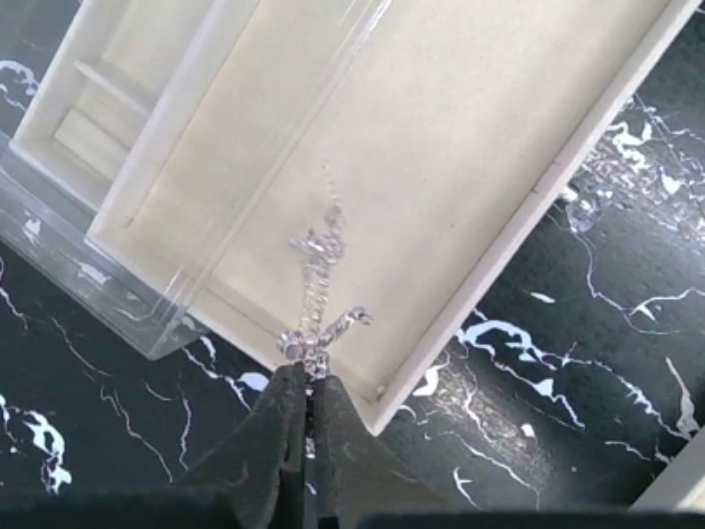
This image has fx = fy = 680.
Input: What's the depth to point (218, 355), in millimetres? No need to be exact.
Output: 322 millimetres
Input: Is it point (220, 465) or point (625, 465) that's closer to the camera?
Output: Point (220, 465)
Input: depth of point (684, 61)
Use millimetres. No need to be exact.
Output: 274 millimetres
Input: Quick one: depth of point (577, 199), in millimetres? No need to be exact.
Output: 286 millimetres
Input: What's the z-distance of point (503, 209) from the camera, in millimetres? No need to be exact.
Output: 256 millimetres
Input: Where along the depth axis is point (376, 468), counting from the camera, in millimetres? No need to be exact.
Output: 90 millimetres
